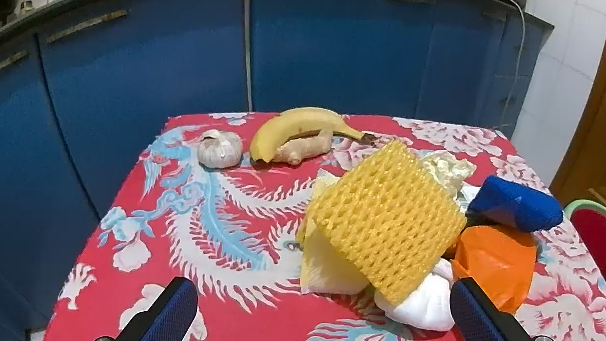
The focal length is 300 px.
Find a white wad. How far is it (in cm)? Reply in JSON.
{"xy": [423, 306], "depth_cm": 17.9}
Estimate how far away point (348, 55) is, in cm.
60.1
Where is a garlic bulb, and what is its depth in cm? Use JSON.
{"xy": [220, 148], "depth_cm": 31.7}
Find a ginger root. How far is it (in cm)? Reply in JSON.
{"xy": [304, 150], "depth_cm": 34.7}
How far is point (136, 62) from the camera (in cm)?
39.9
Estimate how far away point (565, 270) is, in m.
0.238
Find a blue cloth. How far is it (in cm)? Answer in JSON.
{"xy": [516, 203], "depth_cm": 20.2}
